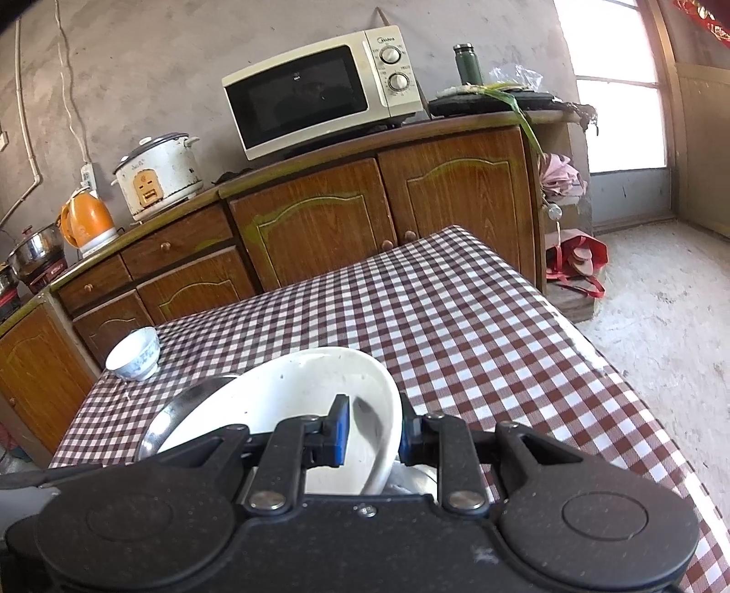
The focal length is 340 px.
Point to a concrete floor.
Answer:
(662, 310)

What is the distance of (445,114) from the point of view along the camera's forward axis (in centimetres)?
79.0

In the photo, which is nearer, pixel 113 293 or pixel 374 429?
pixel 374 429

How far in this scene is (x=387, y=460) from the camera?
0.321 ft

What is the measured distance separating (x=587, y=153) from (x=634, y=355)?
0.927 metres

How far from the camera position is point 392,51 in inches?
24.67

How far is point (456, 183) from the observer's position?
748 millimetres

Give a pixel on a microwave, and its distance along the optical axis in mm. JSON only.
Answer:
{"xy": [320, 91], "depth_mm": 685}

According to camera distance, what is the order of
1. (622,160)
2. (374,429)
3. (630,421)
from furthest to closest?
(622,160), (630,421), (374,429)

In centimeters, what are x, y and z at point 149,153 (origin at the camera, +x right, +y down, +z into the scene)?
(-63.3, -48.9, 75.6)

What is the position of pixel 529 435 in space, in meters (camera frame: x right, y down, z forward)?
(0.044, 0.031, 0.080)

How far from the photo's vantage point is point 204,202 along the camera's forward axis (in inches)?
29.28

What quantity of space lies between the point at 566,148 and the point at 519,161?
0.600 meters

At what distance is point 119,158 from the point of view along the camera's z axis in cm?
103.5

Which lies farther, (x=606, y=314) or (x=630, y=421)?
(x=606, y=314)

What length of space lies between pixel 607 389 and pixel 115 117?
5.658ft

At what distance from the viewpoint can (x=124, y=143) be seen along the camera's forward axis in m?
1.007

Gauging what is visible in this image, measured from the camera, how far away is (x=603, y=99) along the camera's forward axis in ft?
3.691

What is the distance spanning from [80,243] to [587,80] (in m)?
2.283
